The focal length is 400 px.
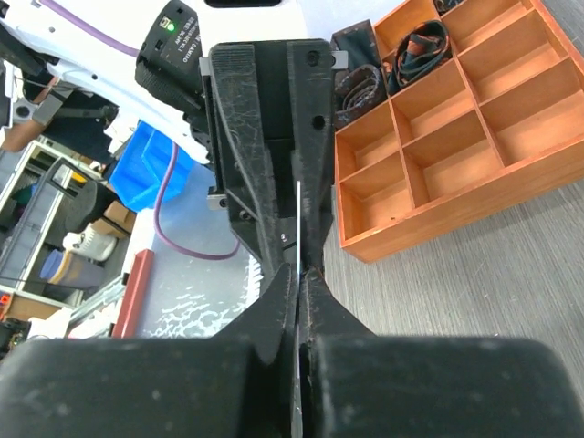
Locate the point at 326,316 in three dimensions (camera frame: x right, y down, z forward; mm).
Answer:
(8, 22, 91)

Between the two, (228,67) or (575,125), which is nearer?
(228,67)

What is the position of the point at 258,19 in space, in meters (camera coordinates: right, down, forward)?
(-0.018, -0.107, 0.213)

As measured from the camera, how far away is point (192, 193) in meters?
0.868

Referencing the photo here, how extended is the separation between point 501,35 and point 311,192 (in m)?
0.343

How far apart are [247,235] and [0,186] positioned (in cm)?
434.1

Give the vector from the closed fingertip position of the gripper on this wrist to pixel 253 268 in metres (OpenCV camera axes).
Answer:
(-0.059, 0.053, 0.435)

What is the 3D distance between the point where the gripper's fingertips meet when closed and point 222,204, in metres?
0.106

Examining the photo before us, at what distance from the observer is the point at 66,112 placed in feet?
4.139

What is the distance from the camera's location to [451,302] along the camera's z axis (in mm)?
356

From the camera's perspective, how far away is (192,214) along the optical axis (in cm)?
81.7

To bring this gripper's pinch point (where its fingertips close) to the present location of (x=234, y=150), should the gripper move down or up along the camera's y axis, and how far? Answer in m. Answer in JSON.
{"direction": "up", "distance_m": 0.053}

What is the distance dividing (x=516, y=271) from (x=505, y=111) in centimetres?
15.5

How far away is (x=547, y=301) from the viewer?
0.300 meters

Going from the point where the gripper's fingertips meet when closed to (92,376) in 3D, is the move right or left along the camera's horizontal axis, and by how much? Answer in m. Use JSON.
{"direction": "left", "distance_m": 0.018}

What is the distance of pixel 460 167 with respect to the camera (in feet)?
1.329

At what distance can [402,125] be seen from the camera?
45.5 centimetres

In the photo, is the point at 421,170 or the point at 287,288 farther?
the point at 421,170

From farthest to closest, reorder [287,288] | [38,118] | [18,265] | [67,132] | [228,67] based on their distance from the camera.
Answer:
[18,265]
[67,132]
[38,118]
[228,67]
[287,288]

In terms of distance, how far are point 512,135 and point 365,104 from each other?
170 millimetres

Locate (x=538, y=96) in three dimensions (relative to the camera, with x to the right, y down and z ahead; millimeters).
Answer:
(230, -114, 358)

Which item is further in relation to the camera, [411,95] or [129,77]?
[411,95]

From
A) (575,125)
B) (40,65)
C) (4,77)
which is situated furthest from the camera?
(4,77)

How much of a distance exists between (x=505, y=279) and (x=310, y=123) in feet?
0.790

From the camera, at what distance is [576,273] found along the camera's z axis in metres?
0.295

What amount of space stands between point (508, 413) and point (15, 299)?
13.161 ft

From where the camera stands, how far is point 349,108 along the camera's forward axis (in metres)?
0.495
